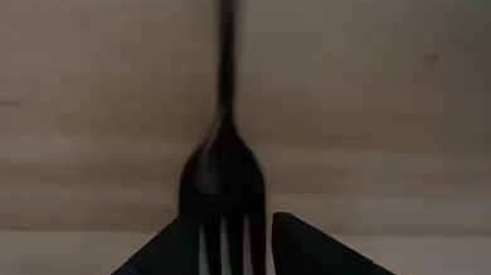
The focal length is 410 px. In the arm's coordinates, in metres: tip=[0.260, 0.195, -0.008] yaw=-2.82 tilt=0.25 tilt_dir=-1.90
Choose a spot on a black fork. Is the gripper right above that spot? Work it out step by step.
Black fork: at (227, 183)
Spot straight below the gripper: (235, 224)
Offset right in the image: about -0.003 m
Offset up in the image: about 0.013 m
Image right, in the arm's axes = (cos(yaw), sin(yaw)) = (cos(-2.82), sin(-2.82)) = (-0.949, -0.316)
Image up, in the arm's axes = (-sin(yaw), cos(yaw)) = (0.316, -0.949)
Move = offset right * image right + offset up * image up = -0.003 * (-0.949, -0.316) + 0.013 * (0.316, -0.949) = (0.007, -0.011) m
Target = tip + move = (0.260, 0.195) + (0.007, -0.011) = (0.267, 0.184) m
Distance to move = sqrt(0.007^2 + (-0.011)^2) = 0.013 m
Lined up (within 0.02 m)? 0.013 < 0.02, so yes
